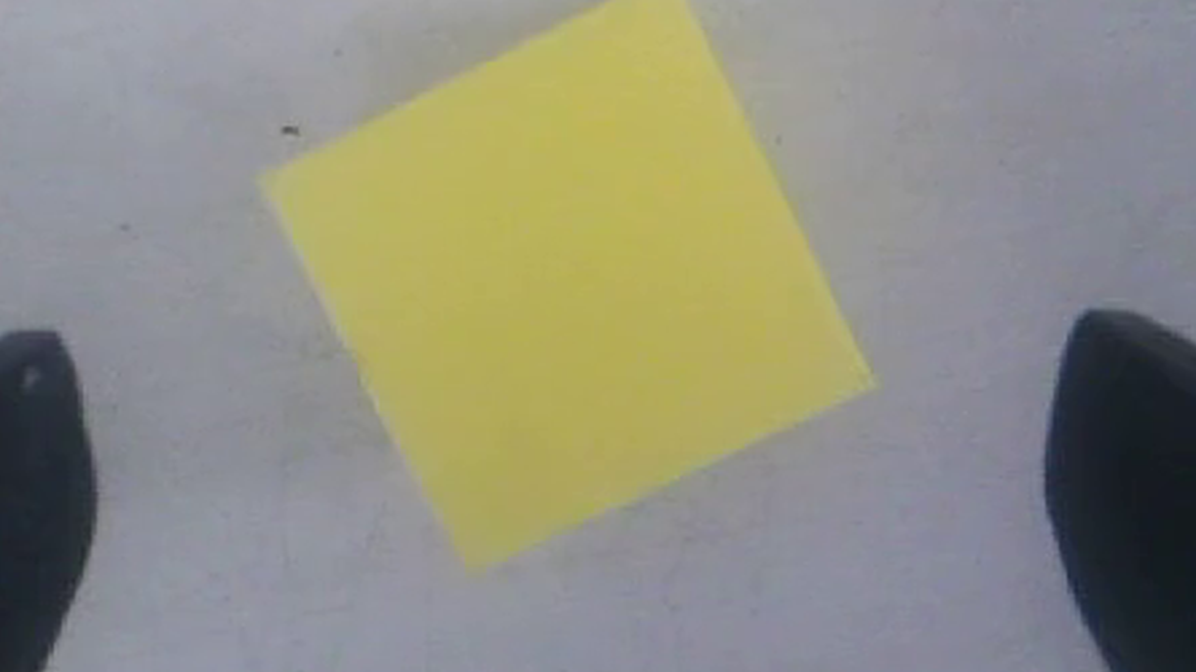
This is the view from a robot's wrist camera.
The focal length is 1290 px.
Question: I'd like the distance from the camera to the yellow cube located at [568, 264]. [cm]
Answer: 16.7

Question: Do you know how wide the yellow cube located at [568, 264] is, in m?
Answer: 0.060

